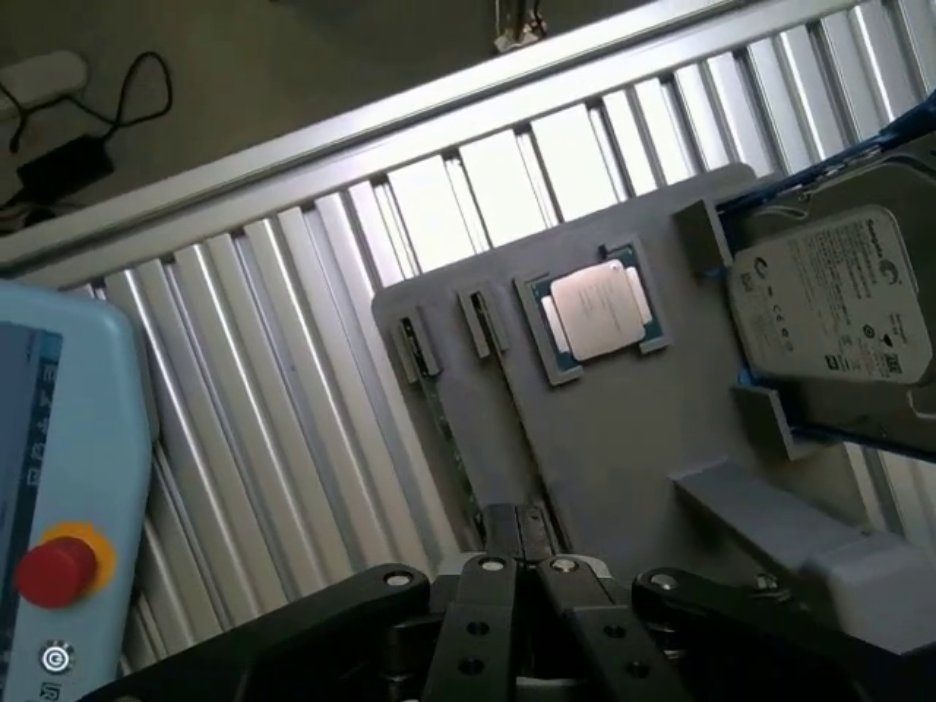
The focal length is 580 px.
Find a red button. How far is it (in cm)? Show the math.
Pixel: (56, 571)
Edge pixels: (42, 544), (71, 603)
Size in pixels = sqrt((71 - 42)^2 + (603 - 544)^2) = 66 px
Physical size ≈ 3.0 cm
Depth = focal length * physical size / size in pixels = 580 * 3.0 / 66 = 26.4 cm
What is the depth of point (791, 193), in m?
0.216
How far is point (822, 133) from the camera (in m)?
0.298
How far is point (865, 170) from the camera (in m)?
0.176
